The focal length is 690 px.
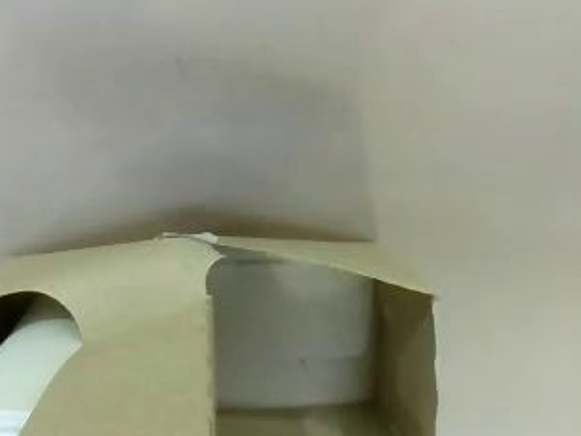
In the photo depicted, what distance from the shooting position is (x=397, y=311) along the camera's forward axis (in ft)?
1.049

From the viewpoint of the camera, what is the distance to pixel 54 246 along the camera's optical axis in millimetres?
307

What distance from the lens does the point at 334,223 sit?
326 millimetres

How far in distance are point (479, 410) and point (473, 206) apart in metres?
0.109

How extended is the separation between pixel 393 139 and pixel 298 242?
2.64 inches

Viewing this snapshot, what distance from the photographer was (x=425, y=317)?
0.961ft

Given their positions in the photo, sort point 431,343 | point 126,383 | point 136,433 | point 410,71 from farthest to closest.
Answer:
point 410,71, point 431,343, point 126,383, point 136,433

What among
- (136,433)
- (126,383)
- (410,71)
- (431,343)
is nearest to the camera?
(136,433)

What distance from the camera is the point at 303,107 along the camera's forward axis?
31.6 cm

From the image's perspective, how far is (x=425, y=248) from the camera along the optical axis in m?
0.335

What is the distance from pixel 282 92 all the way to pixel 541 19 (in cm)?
14.0

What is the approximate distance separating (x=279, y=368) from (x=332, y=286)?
0.048 m

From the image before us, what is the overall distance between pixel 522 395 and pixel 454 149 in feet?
0.454

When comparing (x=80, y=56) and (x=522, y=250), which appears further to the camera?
(x=522, y=250)

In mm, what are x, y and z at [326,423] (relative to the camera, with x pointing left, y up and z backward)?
(-19, -100, -329)

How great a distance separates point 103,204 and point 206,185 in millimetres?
48

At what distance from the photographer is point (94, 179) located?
0.306 meters

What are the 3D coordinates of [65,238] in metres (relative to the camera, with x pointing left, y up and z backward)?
(0.103, -0.008, -0.307)

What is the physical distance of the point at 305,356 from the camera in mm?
334

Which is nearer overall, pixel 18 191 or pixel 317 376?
pixel 18 191

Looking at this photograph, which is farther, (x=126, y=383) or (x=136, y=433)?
(x=126, y=383)

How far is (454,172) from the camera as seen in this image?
332mm

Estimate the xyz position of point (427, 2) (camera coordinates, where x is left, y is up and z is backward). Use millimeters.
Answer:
(-67, 103, -319)
